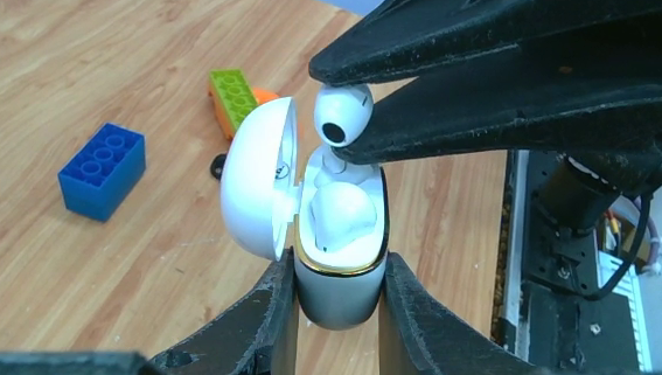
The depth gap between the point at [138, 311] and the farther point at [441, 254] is ten centimetres.
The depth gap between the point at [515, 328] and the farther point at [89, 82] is nine centimetres.
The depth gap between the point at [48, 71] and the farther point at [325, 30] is seventeen centimetres.
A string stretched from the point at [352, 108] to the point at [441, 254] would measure thirty-four centimetres.
